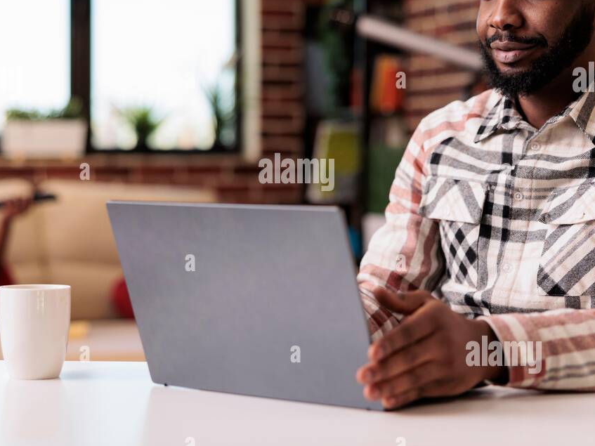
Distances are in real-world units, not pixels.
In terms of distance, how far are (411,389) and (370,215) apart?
139 inches

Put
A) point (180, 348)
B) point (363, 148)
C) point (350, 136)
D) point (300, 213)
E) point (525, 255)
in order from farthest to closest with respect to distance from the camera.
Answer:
point (350, 136) > point (363, 148) > point (525, 255) > point (180, 348) > point (300, 213)

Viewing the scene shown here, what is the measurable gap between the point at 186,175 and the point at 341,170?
813mm

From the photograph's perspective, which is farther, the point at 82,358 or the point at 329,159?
the point at 329,159

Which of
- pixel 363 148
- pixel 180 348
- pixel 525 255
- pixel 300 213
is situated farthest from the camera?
pixel 363 148

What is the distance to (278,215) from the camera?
105 centimetres

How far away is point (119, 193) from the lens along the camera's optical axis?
15.3 ft

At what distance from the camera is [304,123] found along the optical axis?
219 inches

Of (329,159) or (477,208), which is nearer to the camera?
(477,208)

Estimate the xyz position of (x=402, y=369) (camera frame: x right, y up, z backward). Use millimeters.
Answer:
(101, -141, -1063)

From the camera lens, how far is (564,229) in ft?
4.80

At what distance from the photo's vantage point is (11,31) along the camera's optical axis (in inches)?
209

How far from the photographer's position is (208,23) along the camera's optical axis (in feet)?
18.5

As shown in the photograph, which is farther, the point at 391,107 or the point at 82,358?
the point at 391,107

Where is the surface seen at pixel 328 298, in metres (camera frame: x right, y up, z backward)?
(0.03, -0.07, -1.05)

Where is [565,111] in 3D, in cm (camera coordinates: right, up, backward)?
(37, 15, -151)

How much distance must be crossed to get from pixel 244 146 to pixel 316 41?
66 cm

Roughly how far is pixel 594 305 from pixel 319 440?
0.61 m

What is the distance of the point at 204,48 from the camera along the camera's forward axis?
5.61 metres

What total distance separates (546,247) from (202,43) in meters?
4.34

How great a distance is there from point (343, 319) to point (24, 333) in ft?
1.47

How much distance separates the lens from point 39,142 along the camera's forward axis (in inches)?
202

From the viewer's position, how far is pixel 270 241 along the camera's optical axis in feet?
3.52
